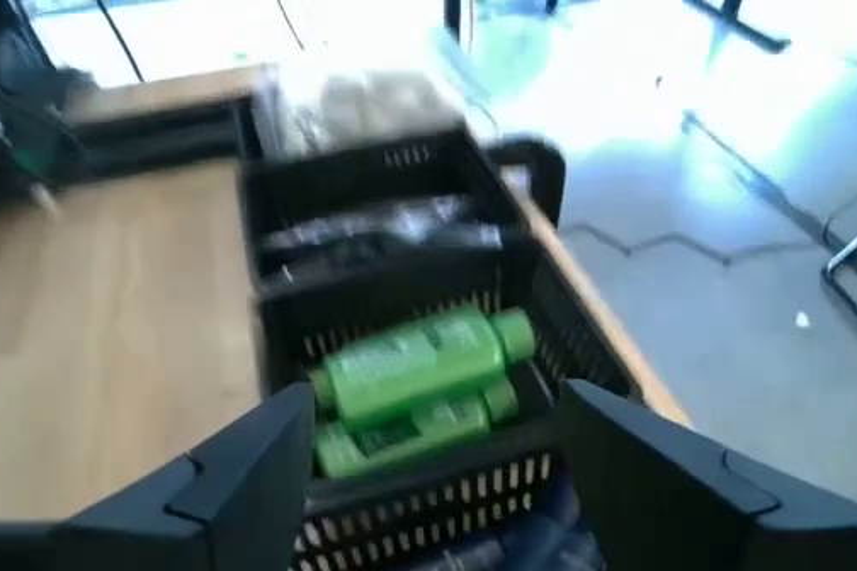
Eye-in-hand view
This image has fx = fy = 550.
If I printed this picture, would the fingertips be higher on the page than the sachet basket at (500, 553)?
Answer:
yes
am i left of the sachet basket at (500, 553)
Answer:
yes
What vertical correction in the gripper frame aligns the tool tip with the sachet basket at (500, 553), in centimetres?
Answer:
10.8 centimeters down
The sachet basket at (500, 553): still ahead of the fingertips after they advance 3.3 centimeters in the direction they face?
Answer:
yes
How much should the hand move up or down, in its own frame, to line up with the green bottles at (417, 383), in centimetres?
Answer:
6.3 centimeters down
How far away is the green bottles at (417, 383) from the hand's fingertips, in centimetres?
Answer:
13.7 centimeters
